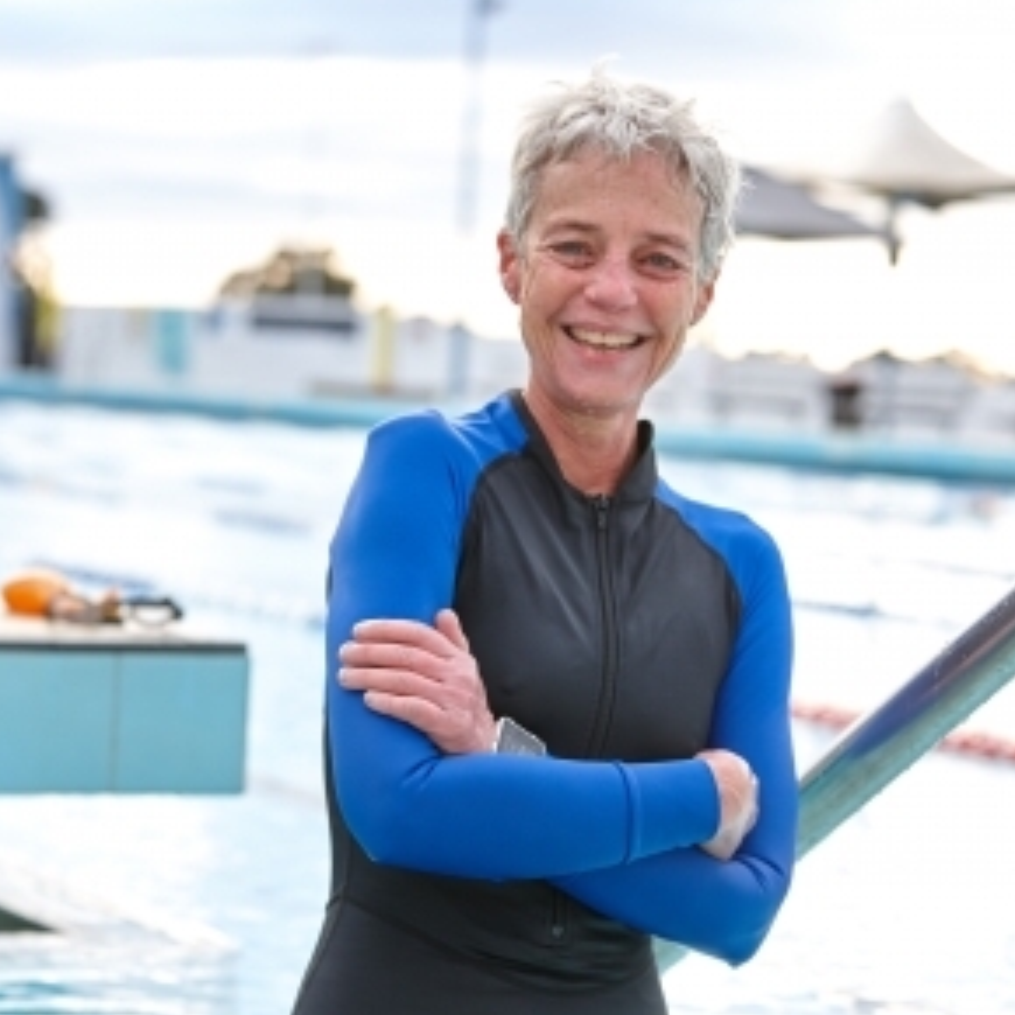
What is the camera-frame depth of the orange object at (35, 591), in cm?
515.2
